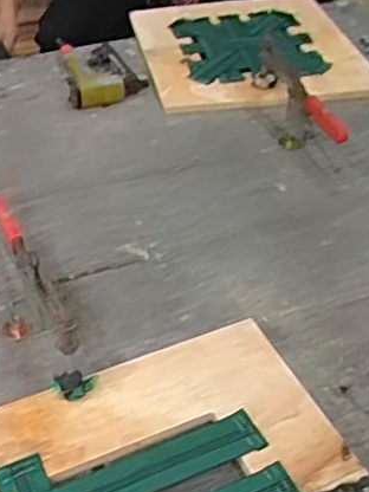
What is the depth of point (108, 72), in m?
1.291
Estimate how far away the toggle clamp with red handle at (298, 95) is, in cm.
113.8
